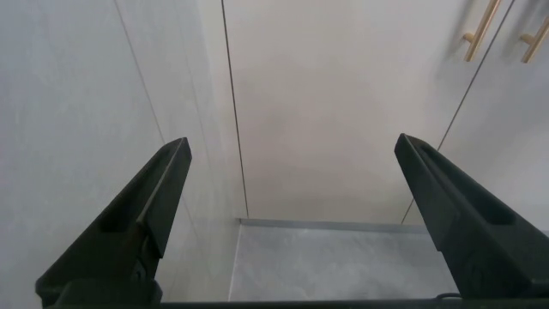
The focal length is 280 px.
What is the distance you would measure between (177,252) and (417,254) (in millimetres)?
711

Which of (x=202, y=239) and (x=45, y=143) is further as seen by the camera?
(x=202, y=239)

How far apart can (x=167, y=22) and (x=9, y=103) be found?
0.649ft

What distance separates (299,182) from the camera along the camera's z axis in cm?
63.8

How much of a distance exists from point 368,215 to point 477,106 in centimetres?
35.6

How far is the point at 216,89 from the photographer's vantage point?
48.2 cm

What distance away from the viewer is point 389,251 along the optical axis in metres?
0.797

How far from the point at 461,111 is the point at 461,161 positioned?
151mm

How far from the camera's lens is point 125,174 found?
226 millimetres

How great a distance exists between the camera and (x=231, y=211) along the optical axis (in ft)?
2.231

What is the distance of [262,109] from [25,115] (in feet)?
1.261

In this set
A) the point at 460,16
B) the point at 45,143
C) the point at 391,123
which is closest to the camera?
the point at 45,143

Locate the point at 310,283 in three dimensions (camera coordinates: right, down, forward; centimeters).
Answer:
(9.7, 33.6, 73.2)

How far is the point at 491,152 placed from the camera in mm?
565

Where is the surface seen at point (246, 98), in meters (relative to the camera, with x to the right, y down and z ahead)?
(-0.049, -0.103, 0.488)

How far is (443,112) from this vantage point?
49.3 cm

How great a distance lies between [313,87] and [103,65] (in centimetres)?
33.6

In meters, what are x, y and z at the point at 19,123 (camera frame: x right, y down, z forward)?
(-0.127, -0.017, 0.136)

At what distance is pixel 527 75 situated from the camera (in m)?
0.446

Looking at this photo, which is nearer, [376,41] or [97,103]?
[97,103]

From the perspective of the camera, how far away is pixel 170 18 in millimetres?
295

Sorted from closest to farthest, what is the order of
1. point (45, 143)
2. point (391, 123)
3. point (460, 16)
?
point (45, 143) → point (460, 16) → point (391, 123)

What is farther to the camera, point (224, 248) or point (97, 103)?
point (224, 248)
